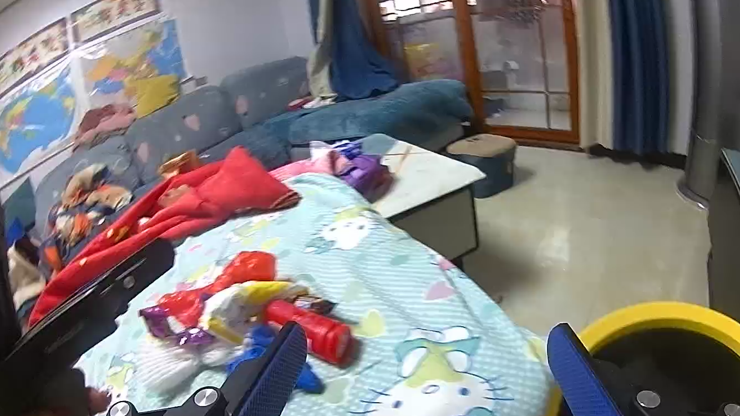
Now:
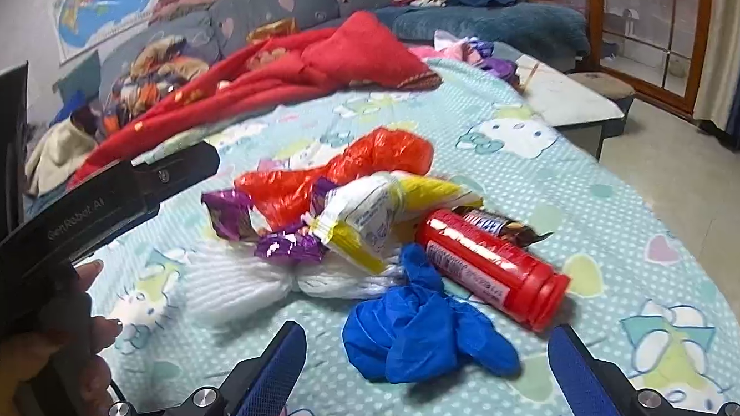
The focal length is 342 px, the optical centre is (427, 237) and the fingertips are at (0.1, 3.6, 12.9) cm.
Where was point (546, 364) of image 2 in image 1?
[343, 382]
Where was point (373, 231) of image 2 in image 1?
[233, 319]
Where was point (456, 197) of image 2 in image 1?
[285, 290]
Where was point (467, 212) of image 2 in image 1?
[297, 298]
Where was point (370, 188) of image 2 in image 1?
[228, 294]
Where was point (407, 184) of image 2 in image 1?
[250, 289]
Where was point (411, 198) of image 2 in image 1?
[254, 296]
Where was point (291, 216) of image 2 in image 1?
[193, 318]
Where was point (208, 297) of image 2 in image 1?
[151, 374]
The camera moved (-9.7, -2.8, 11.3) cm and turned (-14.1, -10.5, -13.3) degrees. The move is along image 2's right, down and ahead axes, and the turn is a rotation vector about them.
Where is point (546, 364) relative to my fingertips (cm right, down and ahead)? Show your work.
Same point in image 1: (343, 382)
Lens distortion: too large to triangulate
Depth ~ 15.7 cm
Right of the camera ~ 6.1 cm
Down from the camera ~ 6.4 cm
Offset = (right, down, depth) - fingertips = (6.1, 6.4, 15.7) - (0.1, 3.6, 12.9) = (6.0, 2.8, 2.8) cm
Is that point where the fingertips would close? no
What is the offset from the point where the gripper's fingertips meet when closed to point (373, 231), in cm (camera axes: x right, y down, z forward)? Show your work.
Same point in image 1: (233, 319)
Lens distortion: too large to triangulate
Depth ~ 17.8 cm
Right of the camera = (x - centre x) * depth / focal length = (373 - 427) * 17.8 / 342 = -2.8 cm
Down from the camera = (y - centre y) * depth / focal length = (231 - 237) * 17.8 / 342 = -0.3 cm
Offset = (right, down, depth) - fingertips = (-2.8, -0.3, 17.8) - (0.1, 3.6, 12.9) = (-2.9, -3.9, 4.9) cm
Is that point where the fingertips would close? no
